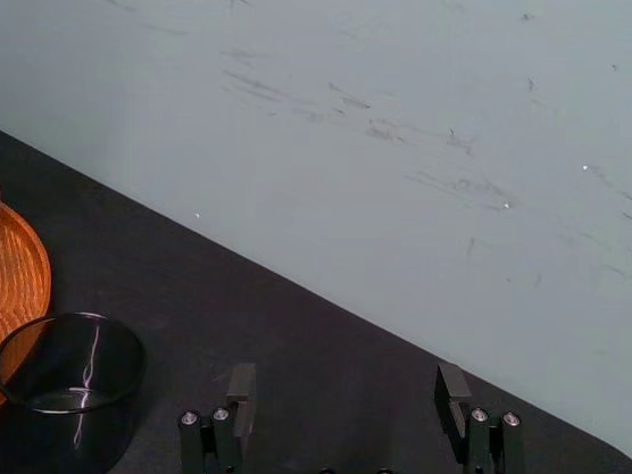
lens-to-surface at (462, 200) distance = 14.6 inches.
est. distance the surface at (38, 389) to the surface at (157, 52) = 12.2 inches.
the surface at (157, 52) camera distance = 16.6 inches.
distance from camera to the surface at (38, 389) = 9.7 inches.
